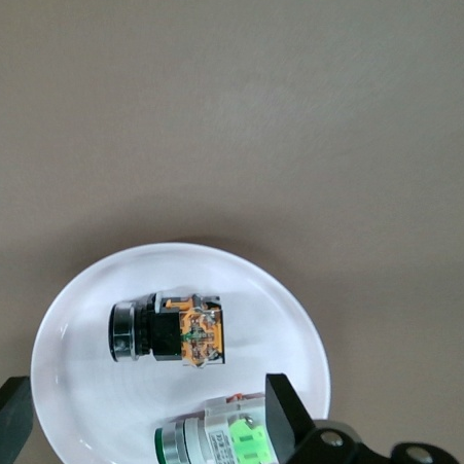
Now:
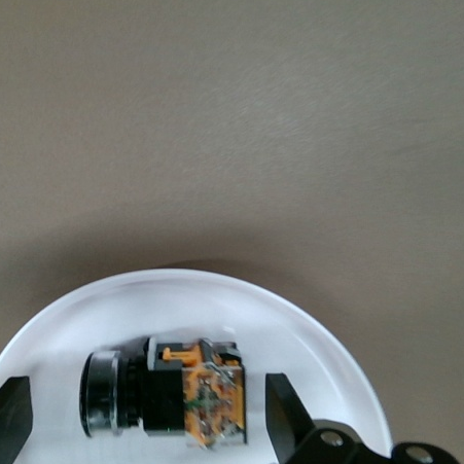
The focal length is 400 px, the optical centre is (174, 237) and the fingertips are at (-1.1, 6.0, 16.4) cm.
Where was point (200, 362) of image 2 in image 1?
[191, 307]
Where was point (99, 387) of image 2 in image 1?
[121, 326]
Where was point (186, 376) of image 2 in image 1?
[182, 317]
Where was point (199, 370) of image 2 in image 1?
[190, 313]
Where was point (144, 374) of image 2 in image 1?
[152, 316]
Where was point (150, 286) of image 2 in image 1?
[156, 256]
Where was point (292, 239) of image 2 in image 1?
[261, 220]
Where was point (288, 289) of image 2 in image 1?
[259, 257]
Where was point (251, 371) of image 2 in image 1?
[227, 315]
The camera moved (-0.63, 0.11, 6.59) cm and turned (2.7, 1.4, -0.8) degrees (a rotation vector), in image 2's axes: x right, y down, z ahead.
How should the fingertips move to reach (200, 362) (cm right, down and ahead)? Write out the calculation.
In image 1: (191, 307)
Lens distortion: small
Corrected for the turn = (191, 307) rotated by (-2.7, -1.4, 0.8) degrees = (180, 327)
Disparity in y = 327 - 362 = -35 px
Pixels from centre = 327 - 237 = 90 px
Depth = (focal length * move down - pixels from centre * move ahead) / disparity = (400 * 0.11 - 90 * 6.59) / (-35) = (44 - 593.1) / (-35) = -549.1 / (-35) = 15.7 cm
Right of the camera = (x - centre x) * depth / focal length = (200 - 174) * 15.7 / 400 = 1.0 cm
Down from the camera = (y - centre y) * depth / focal length = (362 - 237) * 15.7 / 400 = 4.9 cm
From the fingertips = (right, down, depth) - fingertips = (1.0, 4.9, 15.7) - (-1.1, 6.0, 16.4) = (2.1, -1.1, -0.7) cm
Between the fingers? maybe
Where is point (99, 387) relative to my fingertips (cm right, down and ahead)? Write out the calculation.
In image 1: (121, 326)
Lens distortion: small
Corrected for the turn = (121, 326) rotated by (-2.7, -1.4, 0.8) degrees = (109, 346)
Disparity in y = 346 - 387 = -41 px
Pixels from centre = 346 - 237 = 109 px
Depth = (focal length * move down - pixels from centre * move ahead) / disparity = (400 * 0.11 - 109 * 6.59) / (-41) = (44 - 718.31) / (-41) = -674.31 / (-41) = 16.4 cm
Right of the camera = (x - centre x) * depth / focal length = (99 - 174) * 16.4 / 400 = -3.1 cm
Down from the camera = (y - centre y) * depth / focal length = (387 - 237) * 16.4 / 400 = 6.2 cm
From the fingertips = (right, down, depth) - fingertips = (-3.1, 6.2, 16.4) - (-1.1, 6.0, 16.4) = (-2.0, 0.2, 0.0) cm
Between the fingers? maybe
